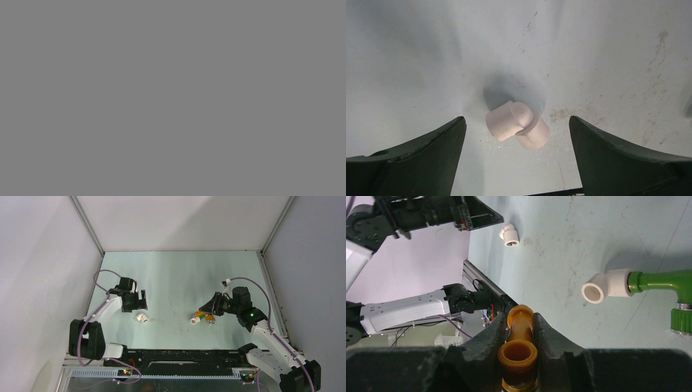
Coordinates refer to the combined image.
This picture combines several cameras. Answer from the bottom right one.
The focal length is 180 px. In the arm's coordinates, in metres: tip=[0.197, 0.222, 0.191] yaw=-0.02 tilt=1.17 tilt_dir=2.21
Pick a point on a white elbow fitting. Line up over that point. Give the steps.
White elbow fitting: pixel (605, 285)
Spot straight below the gripper: (521, 314)
Offset right in the picture ~ -0.005 m (measured in the arm's xy plane; from this camera angle, the point appears right of the landing spot)
Offset up in the picture ~ 0.023 m
Picture right, in the arm's axes = (cos(yaw), sin(yaw)) = (cos(-0.02), sin(-0.02)) = (1.000, -0.020)
Picture up, in the arm's axes = (-sin(yaw), cos(yaw)) = (0.020, 1.000)
Move = offset right * picture right + offset up * picture up = -0.005 * (1.000, -0.020) + 0.023 * (0.020, 1.000) = (-0.005, 0.023) m
Goal = tip + move = (0.197, 0.222) + (-0.005, 0.023) = (0.192, 0.245) m
Distance to move = sqrt((-0.005)**2 + 0.023**2) = 0.024 m
Lined up to begin with (within 0.02 m)? 0.024 >= 0.02, so no
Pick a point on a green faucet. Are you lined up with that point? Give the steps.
Green faucet: pixel (664, 283)
Spot straight below the gripper: (521, 314)
Offset right in the picture ~ 0.053 m
Offset up in the picture ~ 0.026 m
Picture right, in the arm's axes = (cos(yaw), sin(yaw)) = (cos(-0.02), sin(-0.02)) = (1.000, -0.020)
Picture up, in the arm's axes = (-sin(yaw), cos(yaw)) = (0.020, 1.000)
Move = offset right * picture right + offset up * picture up = 0.053 * (1.000, -0.020) + 0.026 * (0.020, 1.000) = (0.054, 0.025) m
Goal = tip + move = (0.197, 0.222) + (0.054, 0.025) = (0.251, 0.247) m
Distance to move = sqrt(0.054**2 + 0.025**2) = 0.060 m
Lined up (within 0.02 m)? 0.060 >= 0.02, so no
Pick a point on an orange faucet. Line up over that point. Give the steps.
Orange faucet: pixel (519, 353)
Spot straight below the gripper: (521, 314)
Offset right in the picture ~ 0.041 m
Offset up in the picture ~ -0.013 m
Picture right, in the arm's axes = (cos(yaw), sin(yaw)) = (cos(-0.02), sin(-0.02)) = (1.000, -0.020)
Picture up, in the arm's axes = (-sin(yaw), cos(yaw)) = (0.020, 1.000)
Move = offset right * picture right + offset up * picture up = 0.041 * (1.000, -0.020) + (-0.013) * (0.020, 1.000) = (0.041, -0.014) m
Goal = tip + move = (0.197, 0.222) + (0.041, -0.014) = (0.238, 0.208) m
Distance to move = sqrt(0.041**2 + (-0.014)**2) = 0.043 m
Lined up to begin with (within 0.02 m)? 0.043 >= 0.02, so no
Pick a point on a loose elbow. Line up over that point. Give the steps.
Loose elbow: pixel (509, 235)
Spot straight below the gripper: (521, 314)
Offset right in the picture ~ -0.265 m
Offset up in the picture ~ 0.146 m
Picture right, in the arm's axes = (cos(yaw), sin(yaw)) = (cos(-0.02), sin(-0.02)) = (1.000, -0.020)
Picture up, in the arm's axes = (-sin(yaw), cos(yaw)) = (0.020, 1.000)
Move = offset right * picture right + offset up * picture up = -0.265 * (1.000, -0.020) + 0.146 * (0.020, 1.000) = (-0.262, 0.151) m
Goal = tip + move = (0.197, 0.222) + (-0.262, 0.151) = (-0.065, 0.373) m
Distance to move = sqrt((-0.262)**2 + 0.151**2) = 0.302 m
Lined up to begin with (within 0.02 m)? 0.302 >= 0.02, so no
